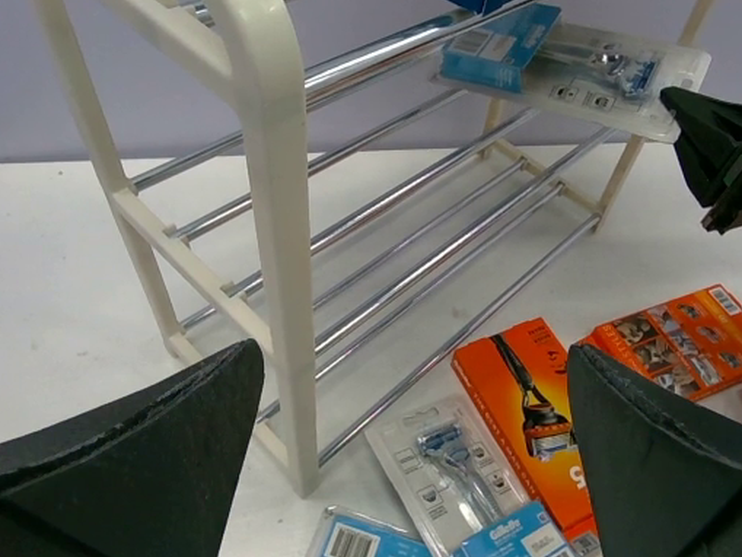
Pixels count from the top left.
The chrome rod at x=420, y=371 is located 38 cm from the end effector's fingertips.
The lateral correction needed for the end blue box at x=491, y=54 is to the right.
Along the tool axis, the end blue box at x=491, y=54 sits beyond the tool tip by 34 cm.
